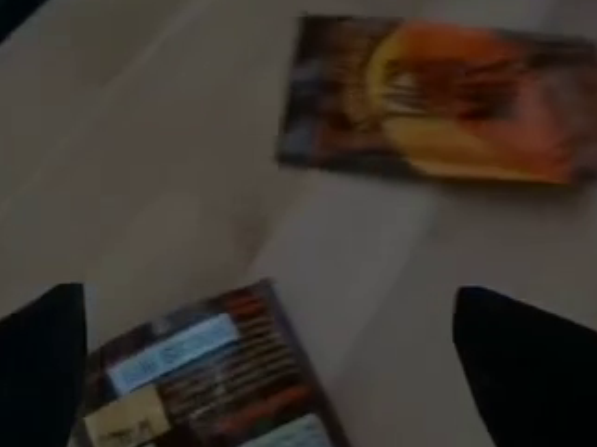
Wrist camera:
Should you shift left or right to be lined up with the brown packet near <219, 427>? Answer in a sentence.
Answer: To line up with the brown packet near <219, 427>, the gripper must shift left.
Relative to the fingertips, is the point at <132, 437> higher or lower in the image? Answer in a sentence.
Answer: The point at <132, 437> is lower in the image.
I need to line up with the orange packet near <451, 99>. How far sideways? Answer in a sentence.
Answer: Measured left/right from the fingertips, the orange packet near <451, 99> sits 8.0 cm right.
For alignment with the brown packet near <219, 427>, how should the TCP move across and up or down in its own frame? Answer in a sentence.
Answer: The alignment correction needed for the brown packet near <219, 427> in the gripper frame is 1.2 cm left and 7.1 cm down.
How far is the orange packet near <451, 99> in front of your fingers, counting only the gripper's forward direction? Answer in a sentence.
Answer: Along the gripper's pointing direction, the orange packet near <451, 99> lies ahead of the fingertips by 14.3 cm.
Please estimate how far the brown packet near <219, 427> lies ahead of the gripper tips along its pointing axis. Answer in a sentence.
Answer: Moving straight along its axis, the tool tip reaches the level of the brown packet near <219, 427> after 5.1 cm.
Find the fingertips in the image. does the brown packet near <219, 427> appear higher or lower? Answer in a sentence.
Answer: The brown packet near <219, 427> is lower in the image.
